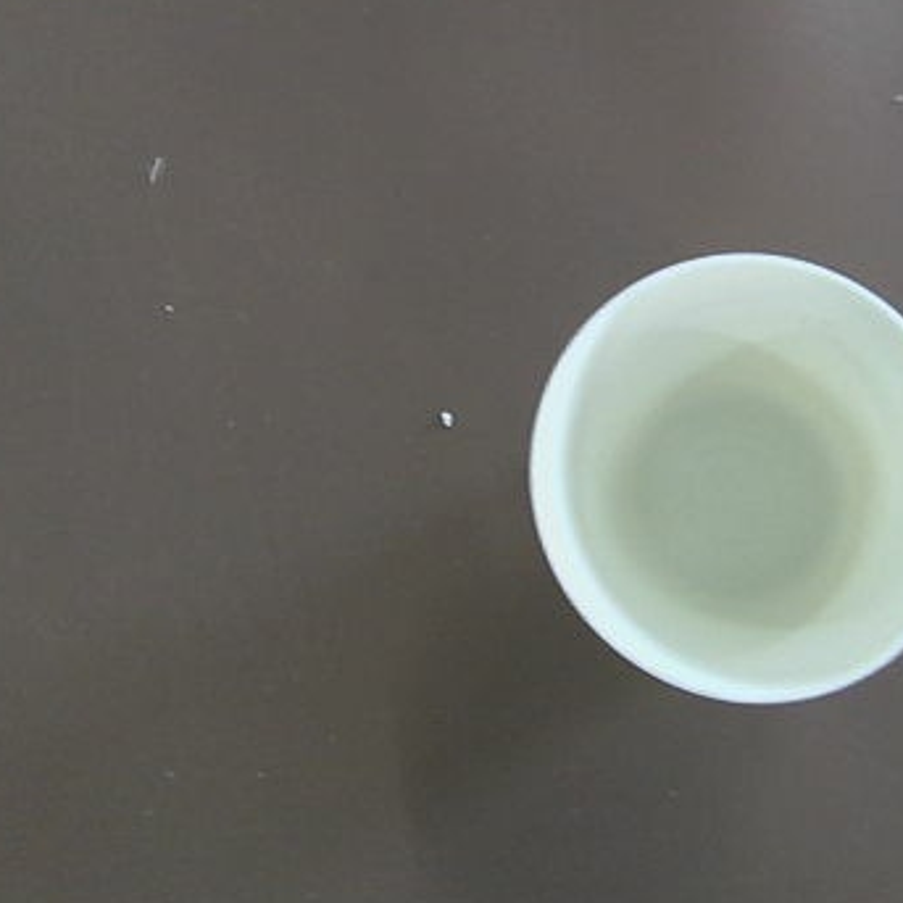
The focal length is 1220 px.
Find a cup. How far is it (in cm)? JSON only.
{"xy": [756, 464], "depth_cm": 29.1}
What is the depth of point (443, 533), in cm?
30.0
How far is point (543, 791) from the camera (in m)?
0.290
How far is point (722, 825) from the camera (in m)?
0.286
